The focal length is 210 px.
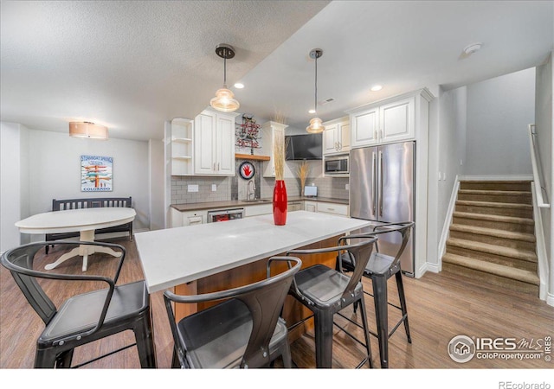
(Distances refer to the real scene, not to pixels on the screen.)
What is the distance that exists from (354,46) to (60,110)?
3639mm

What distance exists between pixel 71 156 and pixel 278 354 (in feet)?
17.8

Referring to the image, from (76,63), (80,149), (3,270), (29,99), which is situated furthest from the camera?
(80,149)

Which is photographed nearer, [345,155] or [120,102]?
[120,102]

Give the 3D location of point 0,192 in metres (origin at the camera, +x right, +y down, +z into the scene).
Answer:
(-4.31, -0.03, 3.29)

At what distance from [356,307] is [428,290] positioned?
3.69 feet

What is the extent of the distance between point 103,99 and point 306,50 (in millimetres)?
2312

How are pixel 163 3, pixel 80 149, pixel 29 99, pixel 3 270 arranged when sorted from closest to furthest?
pixel 163 3 → pixel 29 99 → pixel 3 270 → pixel 80 149

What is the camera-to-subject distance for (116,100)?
2426 mm

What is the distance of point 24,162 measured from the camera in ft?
11.7

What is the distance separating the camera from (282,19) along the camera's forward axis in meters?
1.20

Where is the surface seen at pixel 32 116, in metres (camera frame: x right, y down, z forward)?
(-3.49, -1.12, 3.01)

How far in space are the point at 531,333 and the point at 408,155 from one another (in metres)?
1.95

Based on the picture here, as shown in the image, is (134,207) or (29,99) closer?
(29,99)

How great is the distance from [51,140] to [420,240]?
6.48 metres

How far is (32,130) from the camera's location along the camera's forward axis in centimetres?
381

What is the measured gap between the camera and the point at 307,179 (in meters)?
4.96

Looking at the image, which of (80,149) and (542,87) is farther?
(80,149)

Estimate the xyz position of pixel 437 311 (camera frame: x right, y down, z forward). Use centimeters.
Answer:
(154, 112, 202)

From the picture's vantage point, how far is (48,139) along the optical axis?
3.97 m

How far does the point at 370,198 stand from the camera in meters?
3.09

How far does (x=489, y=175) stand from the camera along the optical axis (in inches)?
174

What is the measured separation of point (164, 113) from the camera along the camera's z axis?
292 centimetres
